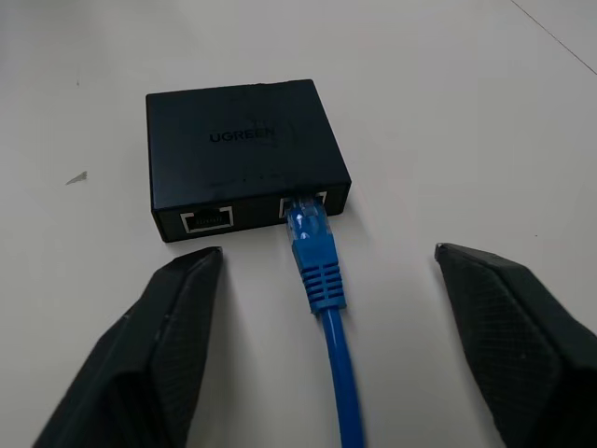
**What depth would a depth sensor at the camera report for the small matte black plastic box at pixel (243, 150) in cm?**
11.0 centimetres.

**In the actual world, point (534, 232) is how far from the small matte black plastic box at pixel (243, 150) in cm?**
10.4 centimetres.

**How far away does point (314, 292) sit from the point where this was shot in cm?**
10.0 centimetres.

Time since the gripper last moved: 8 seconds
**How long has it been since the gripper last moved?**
8 seconds

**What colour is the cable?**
The cable is blue.

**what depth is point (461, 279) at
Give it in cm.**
8.7 centimetres.

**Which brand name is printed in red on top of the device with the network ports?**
UGREEN, but it's dark, not red

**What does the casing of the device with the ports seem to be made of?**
Plastic

